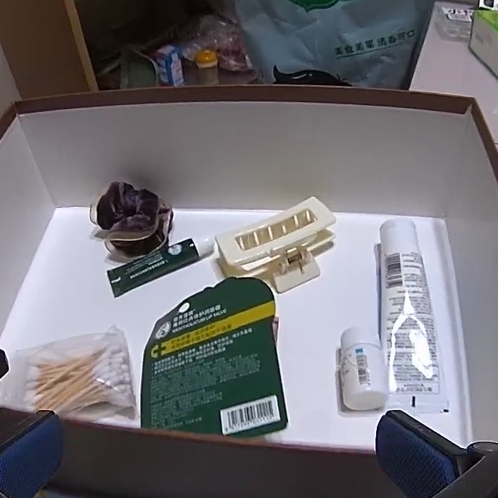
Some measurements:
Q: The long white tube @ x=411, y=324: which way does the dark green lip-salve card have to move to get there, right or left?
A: Right
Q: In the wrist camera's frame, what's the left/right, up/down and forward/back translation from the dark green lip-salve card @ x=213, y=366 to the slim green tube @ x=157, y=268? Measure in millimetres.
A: 42 mm left, 60 mm up and 92 mm forward
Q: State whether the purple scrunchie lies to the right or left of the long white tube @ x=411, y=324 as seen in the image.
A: Left
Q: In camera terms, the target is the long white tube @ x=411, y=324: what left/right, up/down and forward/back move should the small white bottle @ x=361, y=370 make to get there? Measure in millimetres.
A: 41 mm right, 25 mm up and 26 mm forward
